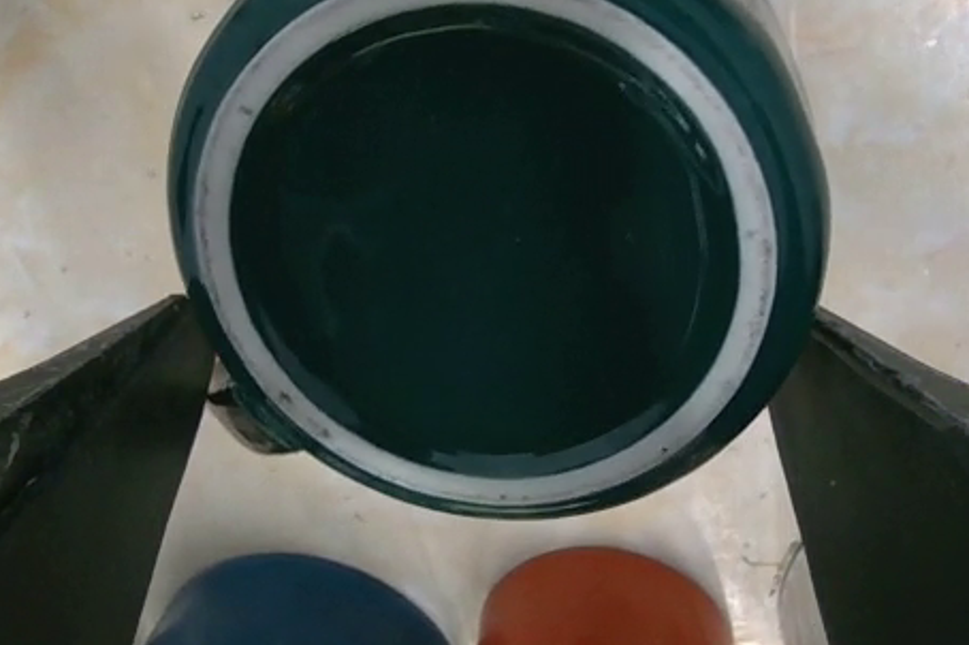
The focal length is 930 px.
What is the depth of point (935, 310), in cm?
19.2
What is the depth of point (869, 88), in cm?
17.8
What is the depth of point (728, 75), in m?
0.097
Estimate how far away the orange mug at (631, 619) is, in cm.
23.0
